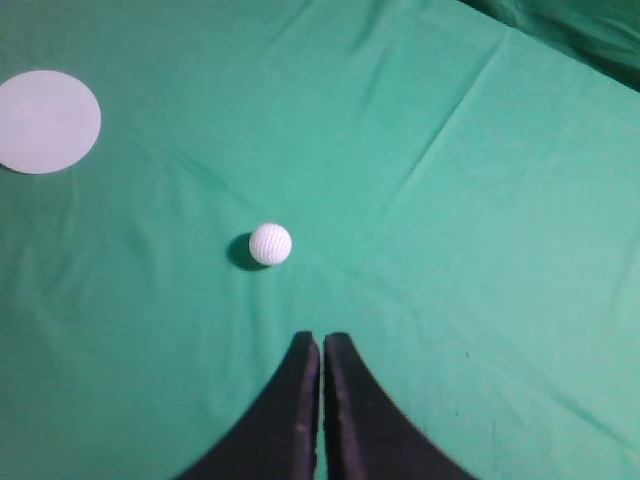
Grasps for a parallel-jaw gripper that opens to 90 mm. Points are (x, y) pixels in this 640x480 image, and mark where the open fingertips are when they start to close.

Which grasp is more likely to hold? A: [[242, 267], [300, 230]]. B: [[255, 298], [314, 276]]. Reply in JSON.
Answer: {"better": "A", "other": "misses"}

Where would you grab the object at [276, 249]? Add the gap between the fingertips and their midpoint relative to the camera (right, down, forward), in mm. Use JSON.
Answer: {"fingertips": [[243, 260], [301, 240]], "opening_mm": 61, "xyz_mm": [-49, 27, 484]}

